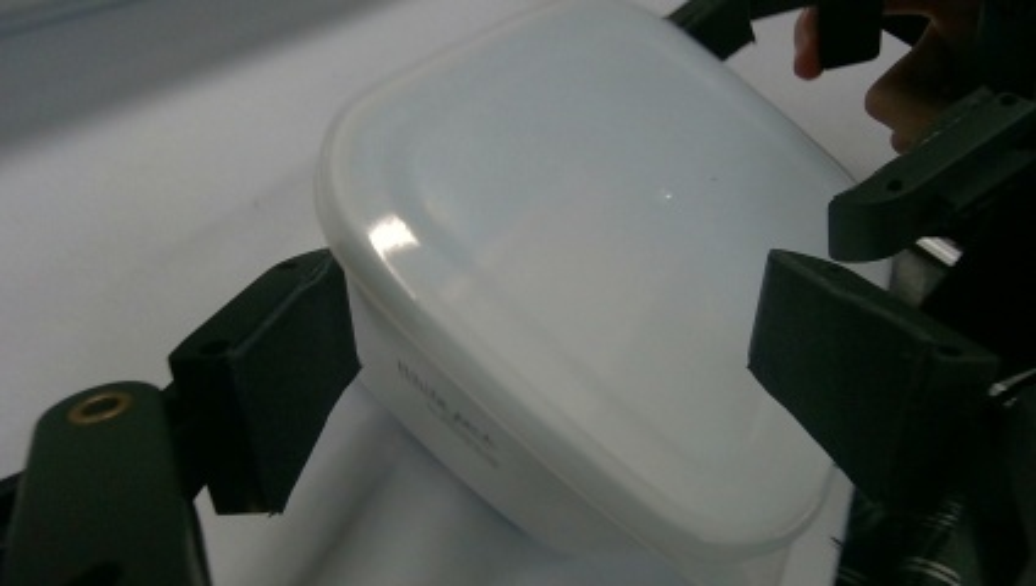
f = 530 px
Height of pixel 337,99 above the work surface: 0 centimetres.
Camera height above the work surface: 14 centimetres.
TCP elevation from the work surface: 5 centimetres.
